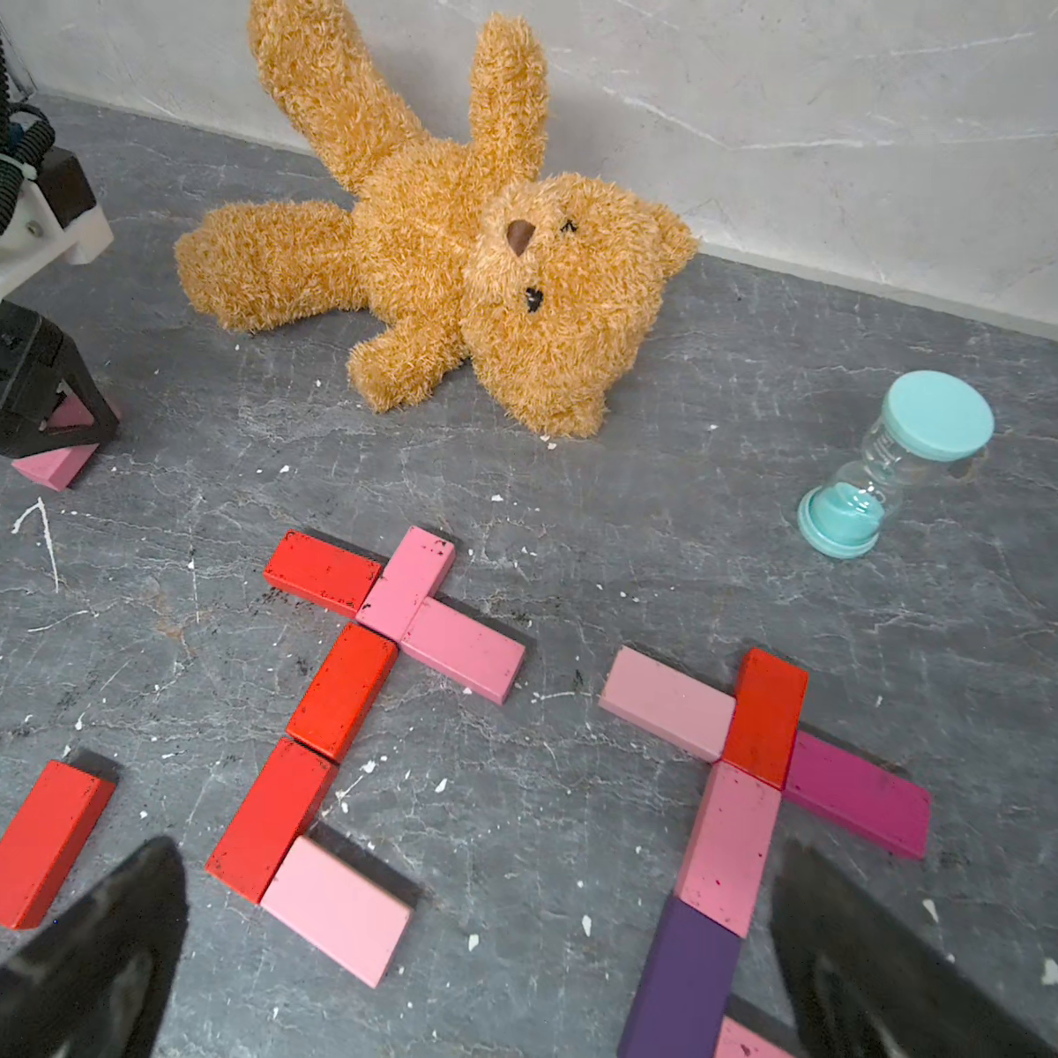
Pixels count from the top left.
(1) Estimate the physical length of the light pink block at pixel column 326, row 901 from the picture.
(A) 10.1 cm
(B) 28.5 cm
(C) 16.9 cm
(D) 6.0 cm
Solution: (D) 6.0 cm
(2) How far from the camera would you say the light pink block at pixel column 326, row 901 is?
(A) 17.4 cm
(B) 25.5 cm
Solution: (B) 25.5 cm
